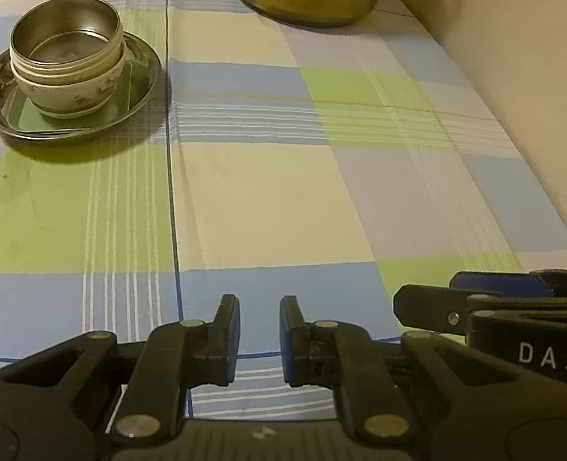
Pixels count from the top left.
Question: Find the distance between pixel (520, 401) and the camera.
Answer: ~6.3 cm

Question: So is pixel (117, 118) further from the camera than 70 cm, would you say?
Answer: no

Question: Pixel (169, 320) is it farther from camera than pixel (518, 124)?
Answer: no

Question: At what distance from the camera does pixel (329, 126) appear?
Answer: ~48.1 cm

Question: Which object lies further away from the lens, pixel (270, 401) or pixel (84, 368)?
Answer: pixel (270, 401)

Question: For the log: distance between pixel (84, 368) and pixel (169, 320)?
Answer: ~24.8 cm

